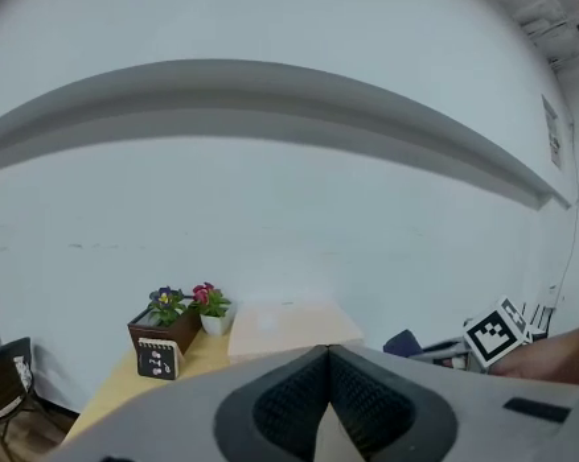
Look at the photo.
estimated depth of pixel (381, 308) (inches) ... 27.2
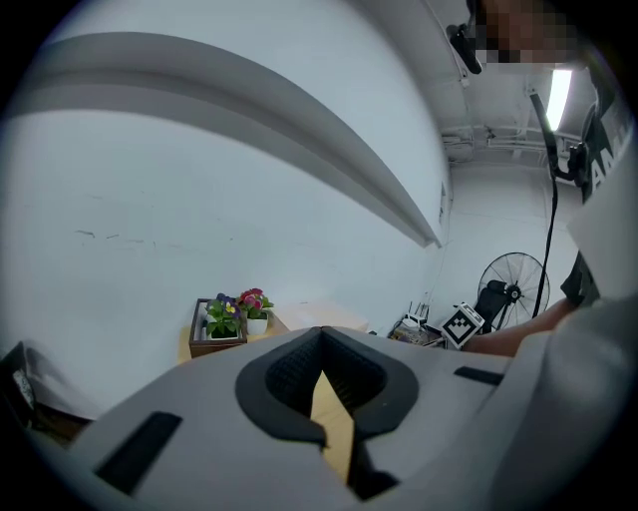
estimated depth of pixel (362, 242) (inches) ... 33.4
